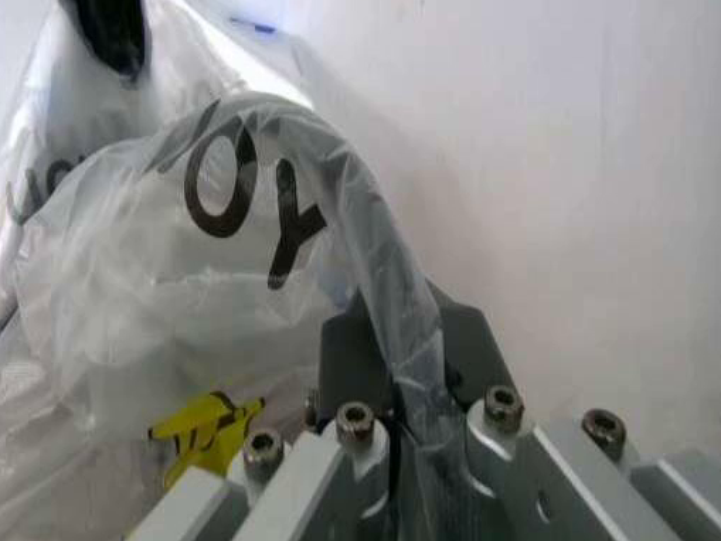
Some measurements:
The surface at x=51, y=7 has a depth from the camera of 13.7 in.
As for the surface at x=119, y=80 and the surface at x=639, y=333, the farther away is the surface at x=639, y=333.
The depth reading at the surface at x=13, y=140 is 13.2 in.
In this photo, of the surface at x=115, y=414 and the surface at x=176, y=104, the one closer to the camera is the surface at x=115, y=414.
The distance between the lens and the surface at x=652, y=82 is 16.3 in.
